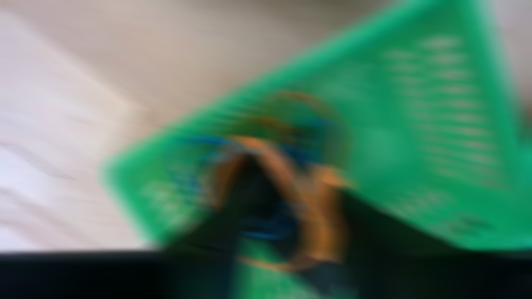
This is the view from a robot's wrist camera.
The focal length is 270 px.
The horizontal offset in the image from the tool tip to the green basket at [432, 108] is 2.9 inches to the right.
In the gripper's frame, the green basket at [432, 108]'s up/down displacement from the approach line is 1.1 inches up.
